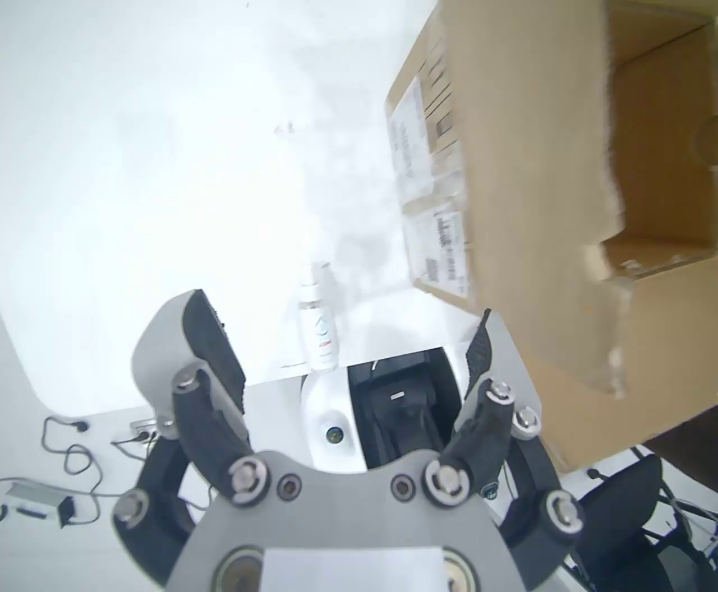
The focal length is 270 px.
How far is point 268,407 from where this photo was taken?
105.8 cm

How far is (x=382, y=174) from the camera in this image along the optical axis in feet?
1.11

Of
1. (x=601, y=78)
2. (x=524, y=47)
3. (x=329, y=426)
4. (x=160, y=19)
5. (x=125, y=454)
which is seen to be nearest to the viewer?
(x=601, y=78)

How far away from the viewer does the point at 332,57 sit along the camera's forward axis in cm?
30.1

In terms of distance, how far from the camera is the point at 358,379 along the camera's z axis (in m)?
0.78

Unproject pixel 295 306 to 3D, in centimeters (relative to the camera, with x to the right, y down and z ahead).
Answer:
(-7.2, 1.1, 36.0)

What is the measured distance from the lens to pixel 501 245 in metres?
0.15

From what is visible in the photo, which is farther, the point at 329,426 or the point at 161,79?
the point at 329,426

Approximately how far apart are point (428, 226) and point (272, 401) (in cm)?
99.9

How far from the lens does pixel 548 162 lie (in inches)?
4.12

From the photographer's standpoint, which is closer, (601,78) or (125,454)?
(601,78)

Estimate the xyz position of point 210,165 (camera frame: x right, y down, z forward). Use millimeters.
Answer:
(-164, -158, 309)

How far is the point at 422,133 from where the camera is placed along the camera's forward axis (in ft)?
0.74

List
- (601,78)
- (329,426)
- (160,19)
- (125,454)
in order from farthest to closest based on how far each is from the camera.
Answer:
(125,454) → (329,426) → (160,19) → (601,78)

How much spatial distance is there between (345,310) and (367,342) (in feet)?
0.19

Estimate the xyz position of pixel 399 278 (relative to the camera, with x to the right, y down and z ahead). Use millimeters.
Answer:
(69, -27, 371)

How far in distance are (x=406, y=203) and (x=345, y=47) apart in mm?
198

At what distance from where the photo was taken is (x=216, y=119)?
0.983 feet

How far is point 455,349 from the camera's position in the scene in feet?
2.42

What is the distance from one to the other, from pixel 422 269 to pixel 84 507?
1.66 metres

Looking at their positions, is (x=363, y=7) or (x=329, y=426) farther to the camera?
(x=329, y=426)

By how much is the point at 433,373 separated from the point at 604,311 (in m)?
0.77

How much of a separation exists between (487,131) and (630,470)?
1394 mm
